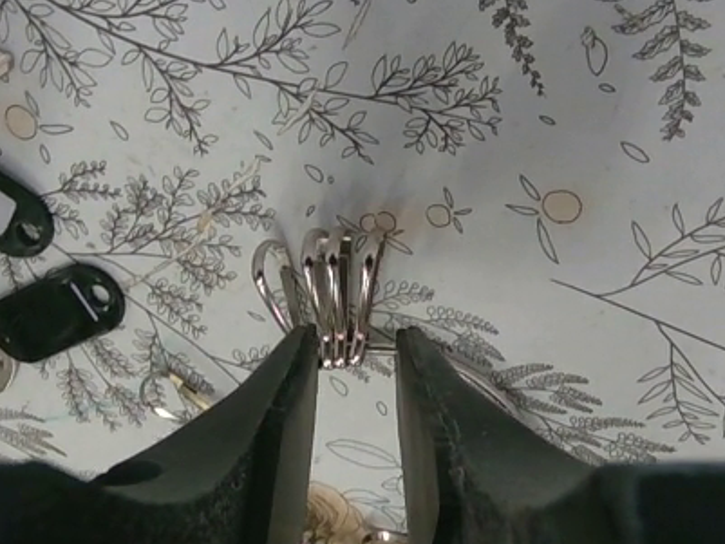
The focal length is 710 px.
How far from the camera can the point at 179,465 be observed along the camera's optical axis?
0.254ft

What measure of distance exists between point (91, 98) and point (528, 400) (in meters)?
0.13

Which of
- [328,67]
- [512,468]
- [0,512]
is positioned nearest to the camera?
[0,512]

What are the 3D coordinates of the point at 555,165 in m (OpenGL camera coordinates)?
(0.042, 0.023, -0.153)

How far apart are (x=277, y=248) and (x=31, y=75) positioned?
0.242 feet

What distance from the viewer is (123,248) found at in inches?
7.43

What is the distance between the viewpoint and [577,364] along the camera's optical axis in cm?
17.4

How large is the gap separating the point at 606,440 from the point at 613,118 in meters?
0.08

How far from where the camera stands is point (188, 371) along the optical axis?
0.667ft

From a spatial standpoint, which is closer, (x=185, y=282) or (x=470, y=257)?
(x=470, y=257)

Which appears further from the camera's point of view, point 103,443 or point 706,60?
point 103,443

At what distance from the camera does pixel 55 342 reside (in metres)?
0.20

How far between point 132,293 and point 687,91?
0.478 ft

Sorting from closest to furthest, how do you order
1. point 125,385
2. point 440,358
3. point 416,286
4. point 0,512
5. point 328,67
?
point 0,512, point 440,358, point 328,67, point 416,286, point 125,385

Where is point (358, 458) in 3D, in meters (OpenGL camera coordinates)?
(-0.001, -0.053, -0.204)

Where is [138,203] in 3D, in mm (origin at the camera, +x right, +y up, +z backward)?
(-58, 18, -181)

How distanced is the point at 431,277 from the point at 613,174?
0.158 feet

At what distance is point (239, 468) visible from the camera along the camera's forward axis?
7.7 centimetres

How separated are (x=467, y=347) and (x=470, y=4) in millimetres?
82

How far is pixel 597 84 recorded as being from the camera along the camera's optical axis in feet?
0.47

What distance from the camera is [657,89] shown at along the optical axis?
0.465ft

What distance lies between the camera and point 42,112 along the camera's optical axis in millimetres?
175

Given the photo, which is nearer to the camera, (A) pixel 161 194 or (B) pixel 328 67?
(B) pixel 328 67
